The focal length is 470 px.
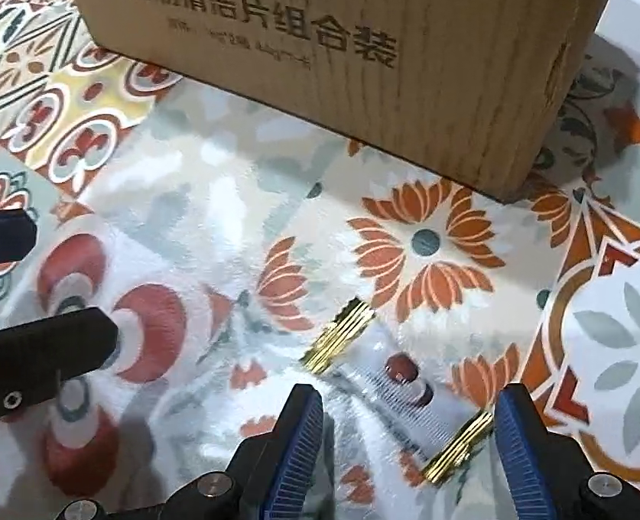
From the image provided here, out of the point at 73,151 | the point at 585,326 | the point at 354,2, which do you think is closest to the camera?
the point at 354,2

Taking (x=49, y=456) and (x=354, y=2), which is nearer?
(x=354, y=2)

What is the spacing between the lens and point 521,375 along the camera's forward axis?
0.442ft

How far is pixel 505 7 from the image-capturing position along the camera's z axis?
91 millimetres

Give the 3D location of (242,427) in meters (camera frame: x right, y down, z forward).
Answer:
(-0.025, 0.051, 0.138)

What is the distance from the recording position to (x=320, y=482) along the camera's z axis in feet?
0.422

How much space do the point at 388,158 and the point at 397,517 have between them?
0.411ft

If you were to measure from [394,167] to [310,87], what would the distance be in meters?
0.043

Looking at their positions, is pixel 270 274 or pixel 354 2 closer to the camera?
pixel 354 2

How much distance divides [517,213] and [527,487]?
10.4 cm

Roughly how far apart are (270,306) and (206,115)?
93 mm

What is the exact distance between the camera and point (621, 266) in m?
0.146

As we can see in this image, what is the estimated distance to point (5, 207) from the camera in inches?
7.43

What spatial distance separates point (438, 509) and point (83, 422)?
120 millimetres

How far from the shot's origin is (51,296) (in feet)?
0.544

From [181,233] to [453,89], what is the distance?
0.107 meters

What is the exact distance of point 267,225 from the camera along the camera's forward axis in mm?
168

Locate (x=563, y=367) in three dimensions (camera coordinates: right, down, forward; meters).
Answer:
(0.077, 0.035, 0.134)

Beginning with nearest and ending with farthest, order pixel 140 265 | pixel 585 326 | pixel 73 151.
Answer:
pixel 585 326 < pixel 140 265 < pixel 73 151

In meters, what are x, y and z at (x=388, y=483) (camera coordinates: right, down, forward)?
(0.018, 0.065, 0.126)

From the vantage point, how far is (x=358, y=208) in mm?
167

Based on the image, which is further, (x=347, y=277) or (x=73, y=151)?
(x=73, y=151)

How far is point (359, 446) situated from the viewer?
0.132 metres
